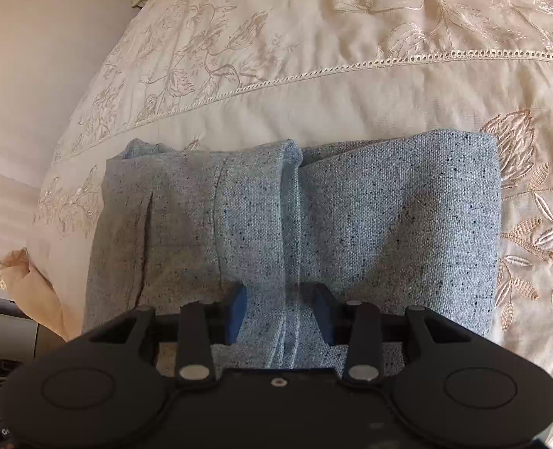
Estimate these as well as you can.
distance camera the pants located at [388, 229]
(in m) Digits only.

0.137

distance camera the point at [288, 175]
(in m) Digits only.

0.153

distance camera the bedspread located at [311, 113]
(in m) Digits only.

0.202

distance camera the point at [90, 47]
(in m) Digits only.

1.203

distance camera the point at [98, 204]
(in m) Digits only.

0.374

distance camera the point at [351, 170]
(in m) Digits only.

0.146

